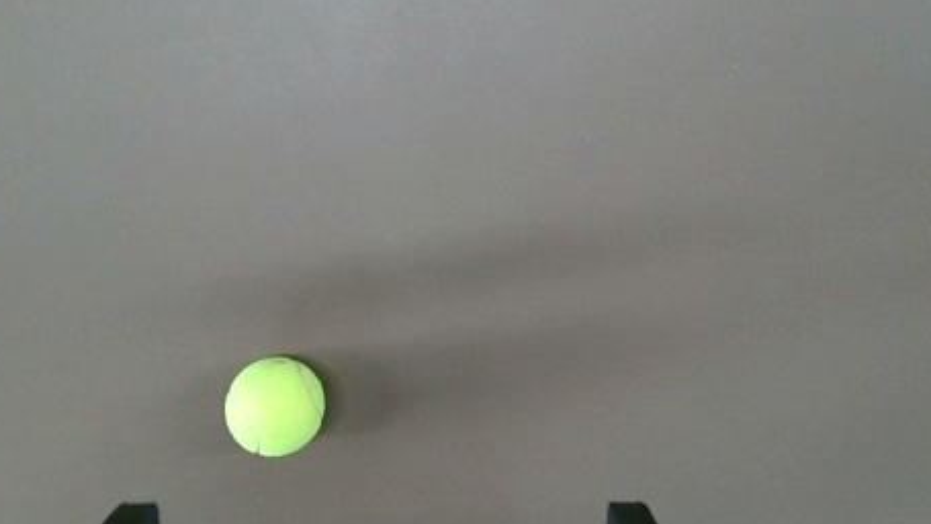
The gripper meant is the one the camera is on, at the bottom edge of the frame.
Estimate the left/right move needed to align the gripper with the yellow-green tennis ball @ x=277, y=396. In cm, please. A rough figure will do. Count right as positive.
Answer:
-9
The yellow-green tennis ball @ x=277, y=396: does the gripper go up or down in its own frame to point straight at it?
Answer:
down
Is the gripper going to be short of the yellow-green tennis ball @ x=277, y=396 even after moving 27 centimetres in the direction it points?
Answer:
yes
